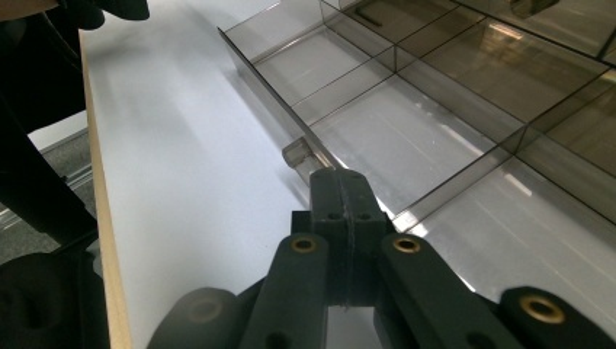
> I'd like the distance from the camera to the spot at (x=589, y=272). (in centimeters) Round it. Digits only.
10
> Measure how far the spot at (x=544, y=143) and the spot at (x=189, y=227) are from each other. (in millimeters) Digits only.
155
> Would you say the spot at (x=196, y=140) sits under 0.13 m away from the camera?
no
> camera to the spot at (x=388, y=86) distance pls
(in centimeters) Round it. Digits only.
17
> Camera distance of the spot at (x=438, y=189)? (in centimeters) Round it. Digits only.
12
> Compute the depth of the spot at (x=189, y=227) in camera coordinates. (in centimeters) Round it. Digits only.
14
